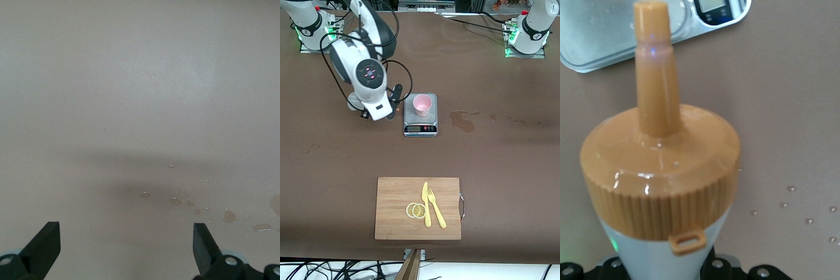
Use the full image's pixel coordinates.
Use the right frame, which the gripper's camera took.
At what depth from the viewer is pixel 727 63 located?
29.0cm

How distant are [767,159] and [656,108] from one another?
0.877ft

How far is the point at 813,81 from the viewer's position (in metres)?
0.284

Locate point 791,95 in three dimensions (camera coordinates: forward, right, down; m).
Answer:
(0.292, 0.100, -0.048)

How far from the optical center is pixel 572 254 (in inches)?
17.37

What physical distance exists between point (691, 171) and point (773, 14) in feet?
0.817

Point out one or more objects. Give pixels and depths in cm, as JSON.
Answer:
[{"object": "sauce", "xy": [661, 187], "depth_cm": 6.6}]

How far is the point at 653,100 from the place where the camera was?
76mm

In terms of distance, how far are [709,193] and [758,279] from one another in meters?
0.055

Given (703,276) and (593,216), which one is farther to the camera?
(593,216)

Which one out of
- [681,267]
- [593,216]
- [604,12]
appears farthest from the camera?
[593,216]

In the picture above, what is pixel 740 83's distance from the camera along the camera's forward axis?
0.970 ft

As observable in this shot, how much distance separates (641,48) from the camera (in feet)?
0.232

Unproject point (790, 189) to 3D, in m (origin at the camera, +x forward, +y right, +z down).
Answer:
(0.336, 0.114, 0.062)

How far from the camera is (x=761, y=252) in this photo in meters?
0.378

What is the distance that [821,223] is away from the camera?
1.132ft

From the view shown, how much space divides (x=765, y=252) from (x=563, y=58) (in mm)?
358
